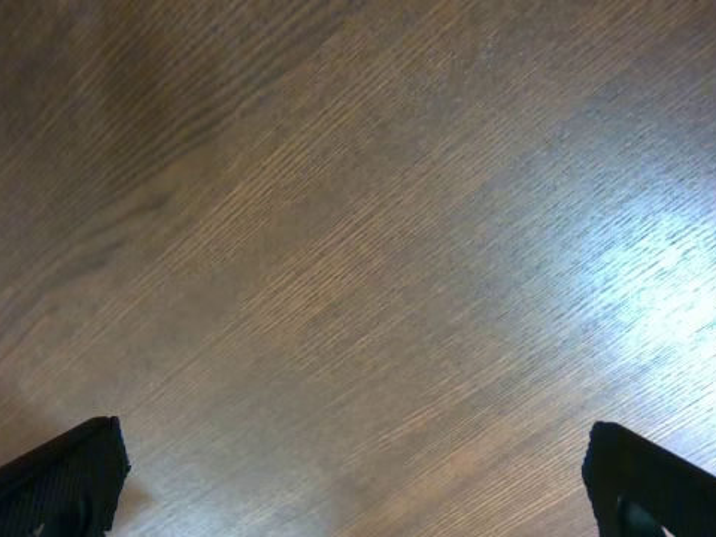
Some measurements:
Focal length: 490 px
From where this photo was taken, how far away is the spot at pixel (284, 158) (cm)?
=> It's about 24.1 centimetres away.
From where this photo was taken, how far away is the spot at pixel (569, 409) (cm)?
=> It's about 27.9 centimetres away.
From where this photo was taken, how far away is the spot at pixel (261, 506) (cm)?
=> It's about 31.1 centimetres away.
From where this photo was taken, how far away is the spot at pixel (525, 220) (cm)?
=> It's about 24.6 centimetres away.
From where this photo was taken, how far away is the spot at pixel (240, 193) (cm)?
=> It's about 24.8 centimetres away.
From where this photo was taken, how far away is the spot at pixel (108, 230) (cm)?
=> It's about 25.7 centimetres away.
